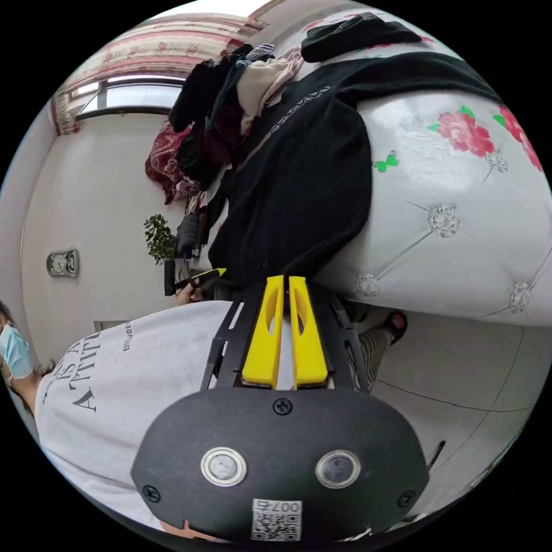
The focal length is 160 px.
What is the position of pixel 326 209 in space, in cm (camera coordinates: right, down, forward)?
(7.7, -11.4, 23.3)

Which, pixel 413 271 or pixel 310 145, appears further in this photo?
pixel 310 145

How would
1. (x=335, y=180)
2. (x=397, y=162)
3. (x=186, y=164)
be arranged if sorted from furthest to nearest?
(x=186, y=164), (x=335, y=180), (x=397, y=162)

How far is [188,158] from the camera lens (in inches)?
30.19

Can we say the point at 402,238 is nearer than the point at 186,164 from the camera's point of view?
Yes

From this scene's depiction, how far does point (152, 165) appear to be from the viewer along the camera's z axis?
122.2 centimetres

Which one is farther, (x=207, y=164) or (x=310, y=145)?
(x=207, y=164)

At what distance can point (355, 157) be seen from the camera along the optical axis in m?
0.19

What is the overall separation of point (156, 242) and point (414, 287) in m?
1.80

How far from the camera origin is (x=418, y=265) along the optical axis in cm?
15.1

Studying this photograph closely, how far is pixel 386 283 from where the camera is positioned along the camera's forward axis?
0.19 metres

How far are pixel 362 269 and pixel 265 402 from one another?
8.63 inches

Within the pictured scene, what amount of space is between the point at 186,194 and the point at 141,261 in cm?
97.7

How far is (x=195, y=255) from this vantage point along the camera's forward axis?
1161 millimetres

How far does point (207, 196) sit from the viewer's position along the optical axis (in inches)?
43.07

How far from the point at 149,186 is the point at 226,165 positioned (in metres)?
1.57

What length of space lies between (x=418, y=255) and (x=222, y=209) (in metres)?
0.85

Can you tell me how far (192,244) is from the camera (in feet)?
3.52

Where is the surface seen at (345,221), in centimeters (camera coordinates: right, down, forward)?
(9.9, -8.8, 21.4)

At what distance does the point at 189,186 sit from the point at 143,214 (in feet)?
2.42

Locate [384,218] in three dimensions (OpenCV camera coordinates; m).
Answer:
(0.142, -0.084, 0.177)

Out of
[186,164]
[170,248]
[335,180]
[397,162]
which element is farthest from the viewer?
[170,248]

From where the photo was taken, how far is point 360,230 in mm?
203
